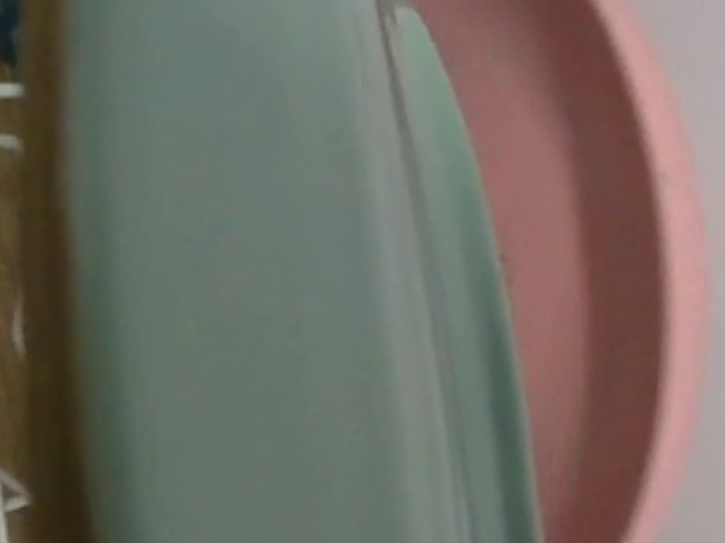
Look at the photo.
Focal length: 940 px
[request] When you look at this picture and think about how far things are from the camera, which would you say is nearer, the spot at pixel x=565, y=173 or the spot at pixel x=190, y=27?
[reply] The spot at pixel x=190, y=27
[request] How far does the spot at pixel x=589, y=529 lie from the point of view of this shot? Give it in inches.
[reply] 7.2 inches
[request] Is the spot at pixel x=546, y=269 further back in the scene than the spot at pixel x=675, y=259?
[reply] Yes
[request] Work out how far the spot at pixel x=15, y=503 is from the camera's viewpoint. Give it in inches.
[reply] 11.0 inches
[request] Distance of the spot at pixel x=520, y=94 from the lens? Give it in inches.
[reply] 8.2 inches
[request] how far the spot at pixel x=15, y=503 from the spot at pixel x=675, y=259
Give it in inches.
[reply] 8.3 inches
